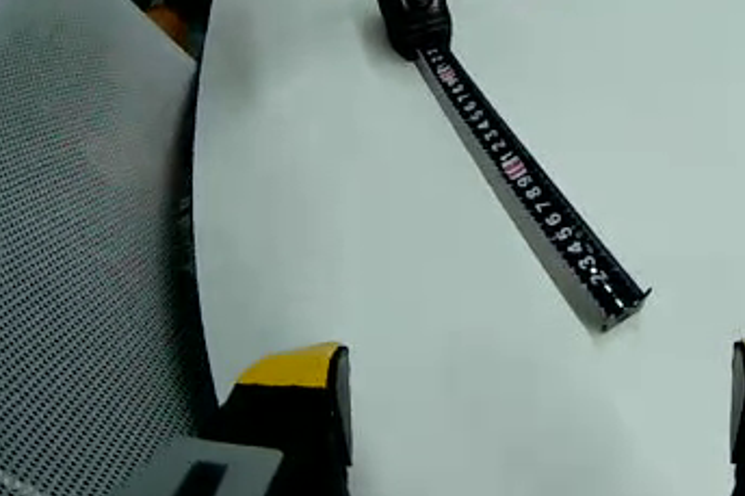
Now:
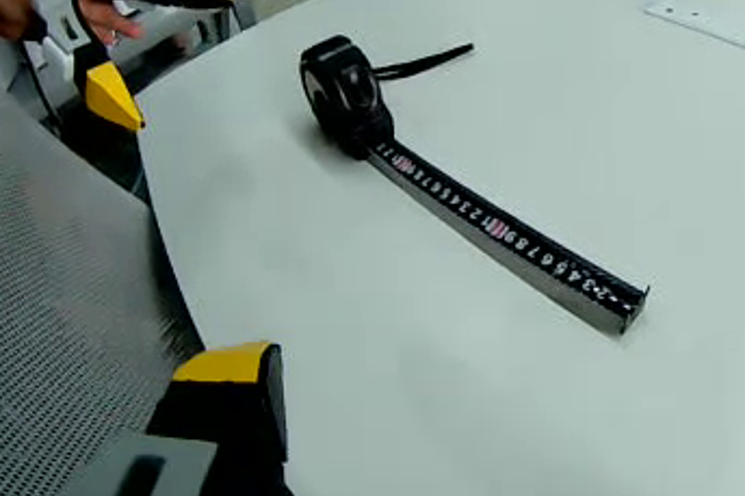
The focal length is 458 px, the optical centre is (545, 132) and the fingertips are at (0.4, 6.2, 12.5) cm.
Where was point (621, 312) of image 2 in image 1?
[609, 308]
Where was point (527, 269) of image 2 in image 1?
[527, 224]
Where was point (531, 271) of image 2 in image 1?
[531, 228]
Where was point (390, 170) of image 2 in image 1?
[432, 77]
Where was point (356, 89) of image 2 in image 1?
out of view
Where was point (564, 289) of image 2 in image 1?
[557, 259]
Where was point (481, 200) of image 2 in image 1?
[509, 132]
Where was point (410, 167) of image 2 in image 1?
[452, 79]
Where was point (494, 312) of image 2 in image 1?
[487, 261]
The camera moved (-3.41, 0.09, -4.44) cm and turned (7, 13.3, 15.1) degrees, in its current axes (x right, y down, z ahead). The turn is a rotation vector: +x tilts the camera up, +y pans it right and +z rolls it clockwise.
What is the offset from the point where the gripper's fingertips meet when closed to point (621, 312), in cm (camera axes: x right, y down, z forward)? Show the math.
Match in image 1: (609, 308)
Lens distortion: small
Corrected for the turn = (609, 308) rotated by (-7, -13.3, -15.1) degrees = (557, 361)
Parallax in x = 557 - 621 = -64 px
Pixels from centre = 557 - 545 = 12 px
Depth = (focal length * move right - pixels from centre * move ahead) / parallax = (458 * (-3.41) - 12 * (-4.44)) / (-64) = (-1561.78 - (-53.28)) / (-64) = -1508.5 / (-64) = 23.6 cm
Right of the camera: about 4.2 cm
Down from the camera: about 9.9 cm
From the fingertips = (right, down, depth) - fingertips = (4.2, 9.9, 23.6) - (0.4, 6.2, 12.5) = (3.8, 3.7, 11.1) cm
Between the fingers? no
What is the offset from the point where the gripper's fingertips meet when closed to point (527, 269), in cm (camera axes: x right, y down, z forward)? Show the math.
Match in image 1: (527, 224)
Lens distortion: small
Corrected for the turn = (527, 224) rotated by (-7, -13.3, -15.1) degrees = (451, 304)
Parallax in x = 451 - 527 = -76 px
Pixels from centre = 451 - 545 = -94 px
Depth = (focal length * move right - pixels from centre * move ahead) / parallax = (458 * (-3.41) - (-94) * (-4.44)) / (-76) = (-1561.78 - 417.36) / (-76) = -1979.14 / (-76) = 26.0 cm
Right of the camera: about -1.1 cm
Down from the camera: about 8.1 cm
From the fingertips = (right, down, depth) - fingertips = (-1.1, 8.1, 26.0) - (0.4, 6.2, 12.5) = (-1.5, 1.9, 13.5) cm
Between the fingers? no
